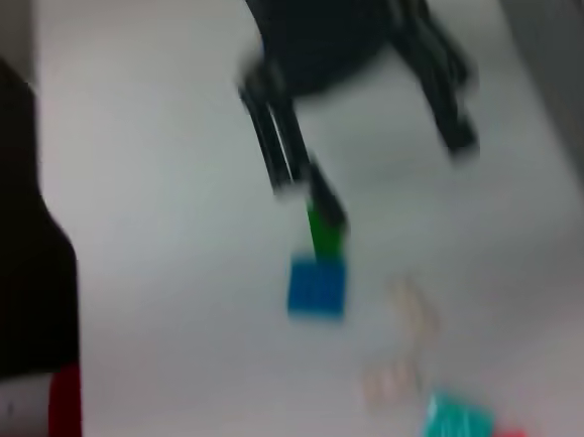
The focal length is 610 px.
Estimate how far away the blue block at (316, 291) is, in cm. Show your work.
True size ≈ 3.1 cm
Edge pixels: (315, 315), (319, 259)
Size in pixels = √((319 - 315)² + (315 - 259)²) = 56 px
Depth = focal length · true size / size in pixels = 610 · 3.1 / 56 = 33.8 cm
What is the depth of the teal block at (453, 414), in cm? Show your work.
True size ≈ 3.3 cm
Edge pixels: (428, 414), (492, 414)
Size in pixels = 492 - 428 = 64 px
Depth = focal length · true size / size in pixels = 610 · 3.3 / 64 = 31.5 cm
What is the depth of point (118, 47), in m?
0.436
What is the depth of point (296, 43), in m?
0.232
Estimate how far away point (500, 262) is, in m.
0.337
